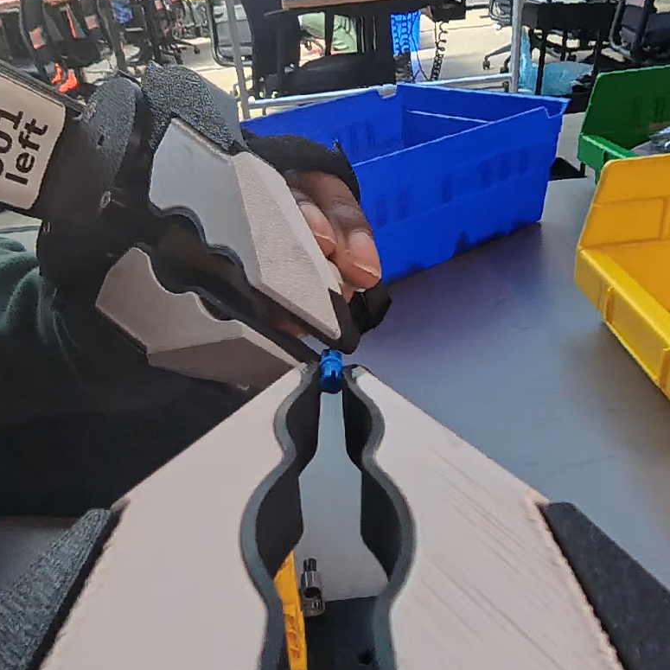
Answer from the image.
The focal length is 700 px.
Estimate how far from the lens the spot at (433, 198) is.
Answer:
56.5 centimetres.
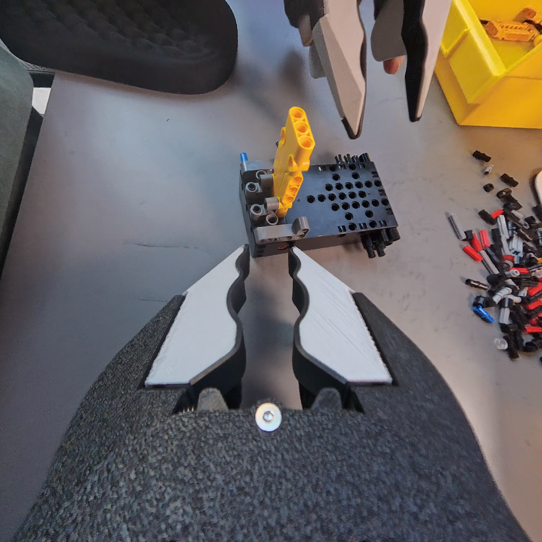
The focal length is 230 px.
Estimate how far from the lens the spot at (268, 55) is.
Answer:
22.7 centimetres.
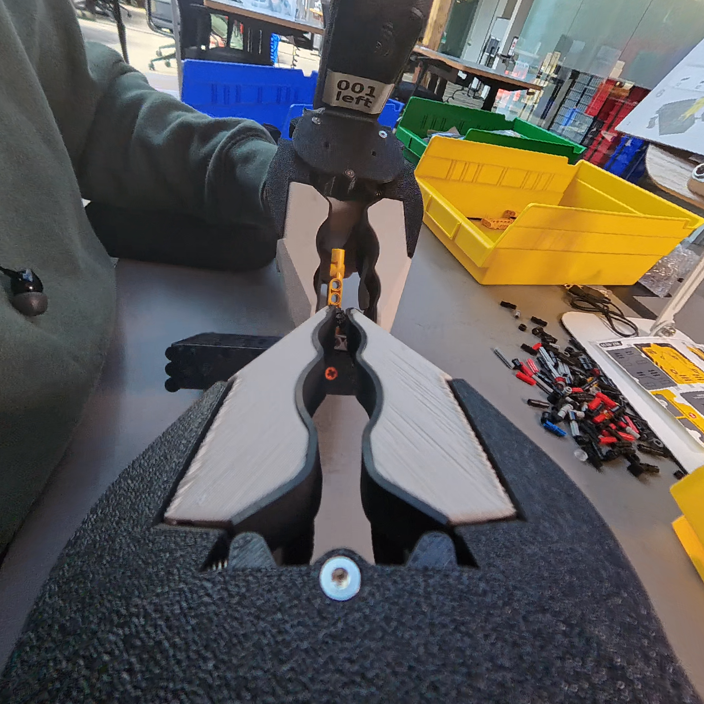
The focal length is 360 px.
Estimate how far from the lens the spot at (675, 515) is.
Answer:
24.7 centimetres.
